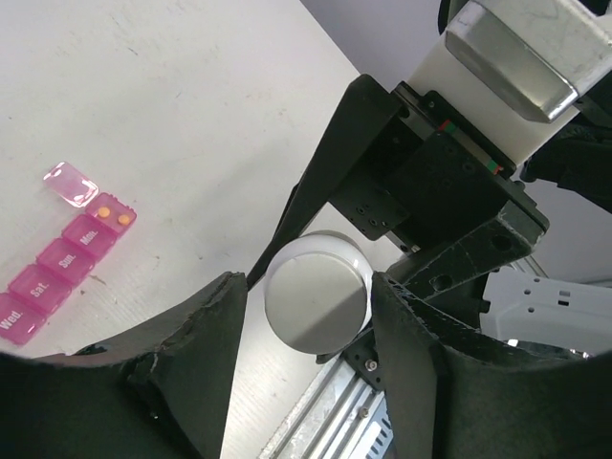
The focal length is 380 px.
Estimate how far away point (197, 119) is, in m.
0.442
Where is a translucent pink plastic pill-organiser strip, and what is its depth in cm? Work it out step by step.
Location: (43, 286)
Edges: (42, 251), (79, 284)
Size in pixels = sqrt((79 - 42)**2 + (284 - 251)**2) = 50 px
Actual size ~ 4.0 cm
Distance = focal length * actual size / size in pixels = 380 * 4.0 / 50 = 30.4 cm
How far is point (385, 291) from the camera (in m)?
0.119
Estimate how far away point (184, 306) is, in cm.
10.2
